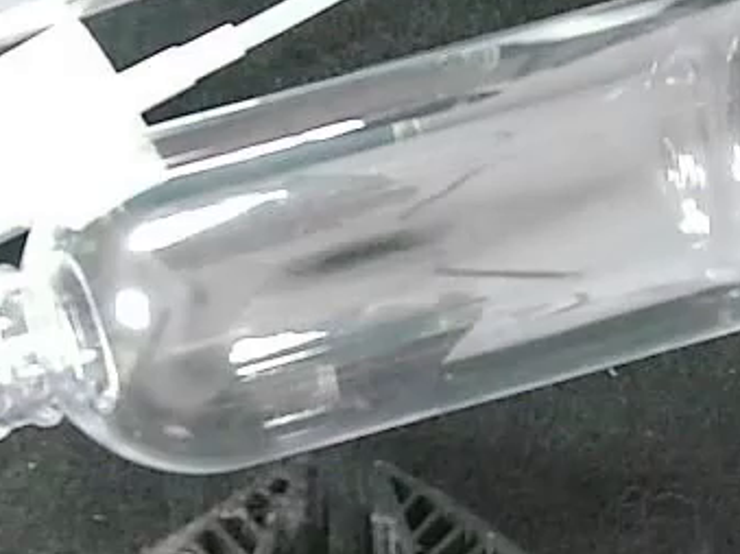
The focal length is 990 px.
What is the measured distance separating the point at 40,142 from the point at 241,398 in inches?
1.79

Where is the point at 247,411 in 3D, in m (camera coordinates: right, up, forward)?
(-0.015, -0.017, 0.121)

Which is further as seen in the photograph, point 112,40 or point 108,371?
point 112,40

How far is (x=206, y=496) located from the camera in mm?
139

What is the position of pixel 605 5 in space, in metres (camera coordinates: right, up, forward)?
(0.034, 0.039, 0.145)

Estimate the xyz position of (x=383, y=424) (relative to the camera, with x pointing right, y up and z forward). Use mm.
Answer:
(2, -20, 131)

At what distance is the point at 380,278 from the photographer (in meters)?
0.120

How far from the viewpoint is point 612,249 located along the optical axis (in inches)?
4.77

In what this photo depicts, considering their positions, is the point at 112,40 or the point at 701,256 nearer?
the point at 701,256

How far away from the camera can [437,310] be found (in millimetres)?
121

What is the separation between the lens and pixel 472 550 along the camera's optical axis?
11.2cm

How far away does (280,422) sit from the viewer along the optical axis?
0.404 ft

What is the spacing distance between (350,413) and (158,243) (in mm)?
32

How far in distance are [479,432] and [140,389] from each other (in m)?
0.048

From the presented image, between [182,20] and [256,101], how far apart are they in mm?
18

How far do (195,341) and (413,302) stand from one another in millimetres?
27

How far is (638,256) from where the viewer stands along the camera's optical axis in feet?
0.398

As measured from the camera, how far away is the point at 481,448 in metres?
0.138

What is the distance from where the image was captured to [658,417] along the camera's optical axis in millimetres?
137

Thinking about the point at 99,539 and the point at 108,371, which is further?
the point at 99,539

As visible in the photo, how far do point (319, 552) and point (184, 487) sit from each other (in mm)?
24
